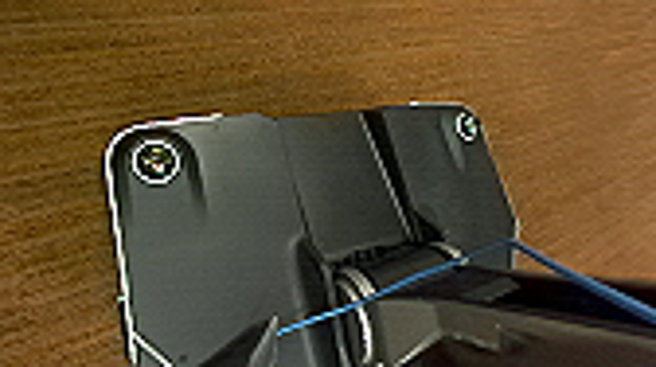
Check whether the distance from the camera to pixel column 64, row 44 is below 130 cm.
Yes.
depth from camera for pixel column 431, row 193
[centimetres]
59.6
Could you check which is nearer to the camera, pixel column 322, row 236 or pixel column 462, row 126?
pixel column 322, row 236
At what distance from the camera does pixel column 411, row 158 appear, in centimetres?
60.2
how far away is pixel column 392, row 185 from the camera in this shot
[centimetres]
59.9
